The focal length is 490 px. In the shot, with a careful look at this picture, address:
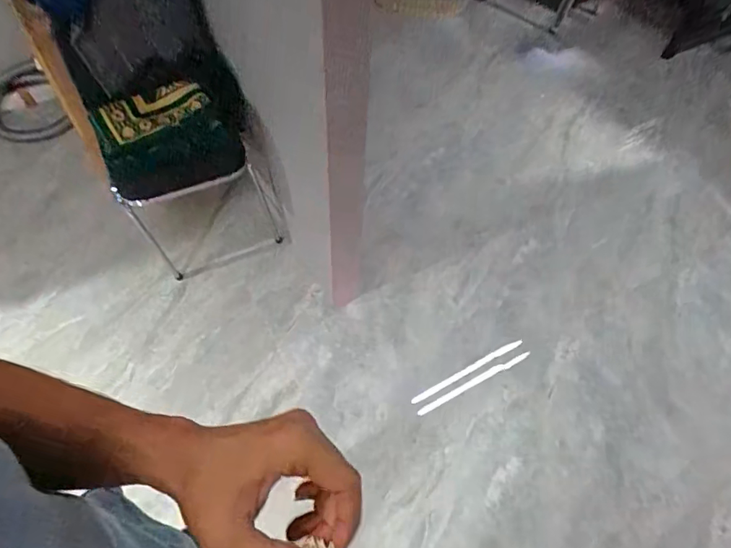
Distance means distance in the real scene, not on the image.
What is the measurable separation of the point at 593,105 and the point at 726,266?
0.860m

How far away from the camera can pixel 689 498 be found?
134.5 cm

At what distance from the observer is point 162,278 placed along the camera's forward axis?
1659 millimetres

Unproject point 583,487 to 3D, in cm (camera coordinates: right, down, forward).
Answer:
(57.6, 56.3, 130.2)

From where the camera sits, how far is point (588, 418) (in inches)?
55.80

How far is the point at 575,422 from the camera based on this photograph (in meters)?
1.421

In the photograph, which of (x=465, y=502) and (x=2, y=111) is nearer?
(x=465, y=502)

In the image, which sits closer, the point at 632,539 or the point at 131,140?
the point at 632,539

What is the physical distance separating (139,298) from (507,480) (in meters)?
1.273

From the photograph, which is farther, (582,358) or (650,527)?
(582,358)

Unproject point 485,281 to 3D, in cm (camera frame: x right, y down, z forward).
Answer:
(41.5, 2.7, 171.0)

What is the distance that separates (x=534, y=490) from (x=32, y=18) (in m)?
1.889

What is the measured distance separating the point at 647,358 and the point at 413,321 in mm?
766

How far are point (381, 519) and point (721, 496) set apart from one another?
0.904 metres

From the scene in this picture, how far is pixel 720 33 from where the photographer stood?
7.186 feet

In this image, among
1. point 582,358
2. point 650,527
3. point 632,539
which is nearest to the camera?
point 632,539

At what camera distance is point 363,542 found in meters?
1.226

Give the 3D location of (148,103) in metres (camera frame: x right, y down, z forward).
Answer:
(-0.670, -0.525, 1.514)

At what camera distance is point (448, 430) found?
56.48 inches

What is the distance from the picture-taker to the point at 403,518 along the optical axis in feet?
4.193

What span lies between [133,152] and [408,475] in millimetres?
1190

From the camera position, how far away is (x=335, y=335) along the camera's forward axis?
157.9 centimetres

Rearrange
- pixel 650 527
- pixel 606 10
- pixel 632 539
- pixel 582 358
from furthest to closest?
1. pixel 606 10
2. pixel 582 358
3. pixel 650 527
4. pixel 632 539
